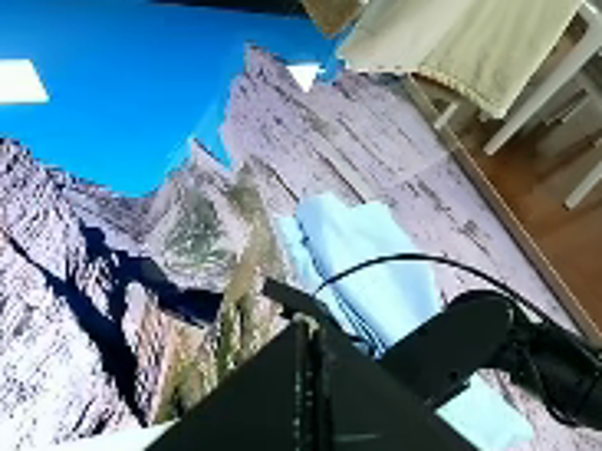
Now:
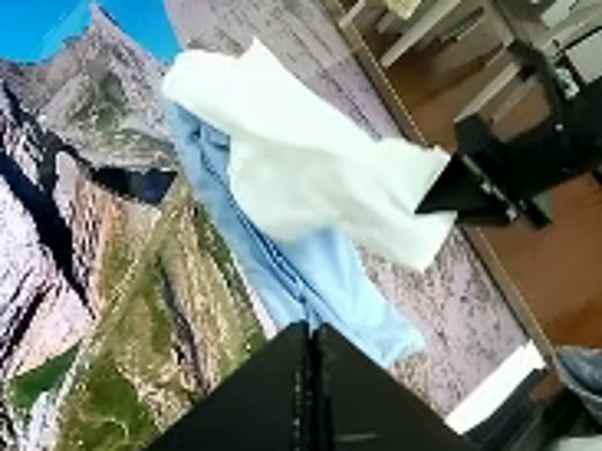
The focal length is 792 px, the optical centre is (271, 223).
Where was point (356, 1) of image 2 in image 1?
[450, 104]
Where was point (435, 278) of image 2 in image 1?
hidden
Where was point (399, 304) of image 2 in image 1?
[508, 399]
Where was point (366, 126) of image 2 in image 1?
[467, 224]
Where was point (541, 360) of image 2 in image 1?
out of view
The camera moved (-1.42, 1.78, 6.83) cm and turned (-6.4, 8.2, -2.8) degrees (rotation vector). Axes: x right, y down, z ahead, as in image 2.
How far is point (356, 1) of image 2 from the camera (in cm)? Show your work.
Match in image 1: (450, 104)
Lens distortion: small
Corrected for the turn = (450, 104) rotated by (6.4, -8.2, 2.8) degrees = (344, 21)
Shift in y = 21 − 1 = 20 px
Pixels from centre = 21 − 223 = -202 px
Depth = (focal length × move down − pixels from centre × move ahead) ÷ shift = (792 × 1.78 − (-202) × 6.83) ÷ 20 = (1409.76 − (-1379.66)) ÷ 20 = 2789.42 ÷ 20 = 139.5 cm
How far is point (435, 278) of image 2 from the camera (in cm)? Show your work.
Match in image 1: hidden, so can't triangulate
Depth by eye ≈ 104.3 cm
